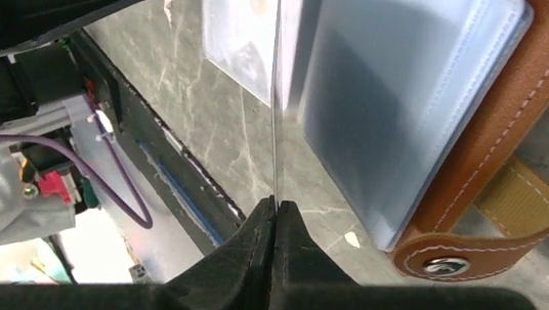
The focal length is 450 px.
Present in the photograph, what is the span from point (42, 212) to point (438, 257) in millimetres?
1496

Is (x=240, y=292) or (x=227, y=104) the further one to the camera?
(x=227, y=104)

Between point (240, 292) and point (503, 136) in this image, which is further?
point (503, 136)

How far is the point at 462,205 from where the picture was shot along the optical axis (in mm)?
117

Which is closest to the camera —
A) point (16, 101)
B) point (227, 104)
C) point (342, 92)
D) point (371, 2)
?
point (371, 2)

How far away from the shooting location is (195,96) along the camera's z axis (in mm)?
296

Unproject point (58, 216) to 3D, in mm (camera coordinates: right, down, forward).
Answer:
(-691, 197, 1454)

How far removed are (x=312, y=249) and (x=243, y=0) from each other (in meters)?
0.11

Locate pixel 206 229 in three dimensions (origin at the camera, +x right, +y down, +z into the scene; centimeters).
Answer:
(-5.8, 6.4, 38.5)

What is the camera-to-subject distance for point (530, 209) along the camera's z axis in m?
0.11

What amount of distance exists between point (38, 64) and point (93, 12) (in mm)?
367

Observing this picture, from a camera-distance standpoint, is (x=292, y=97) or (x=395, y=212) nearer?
(x=395, y=212)

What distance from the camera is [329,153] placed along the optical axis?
163mm

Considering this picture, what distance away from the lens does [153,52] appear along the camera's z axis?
1.084 ft

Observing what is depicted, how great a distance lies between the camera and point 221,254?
0.10 metres

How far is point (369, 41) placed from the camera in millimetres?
126

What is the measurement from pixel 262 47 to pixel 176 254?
0.42m

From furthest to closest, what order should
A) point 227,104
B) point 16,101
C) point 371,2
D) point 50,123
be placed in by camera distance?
point 50,123, point 16,101, point 227,104, point 371,2

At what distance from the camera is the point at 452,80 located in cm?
10.2

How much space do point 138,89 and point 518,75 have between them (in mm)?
358

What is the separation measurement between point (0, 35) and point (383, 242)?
0.486 ft

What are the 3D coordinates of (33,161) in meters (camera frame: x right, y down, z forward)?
(-0.511, 0.013, 0.962)

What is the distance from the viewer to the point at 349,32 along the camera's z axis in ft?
0.44
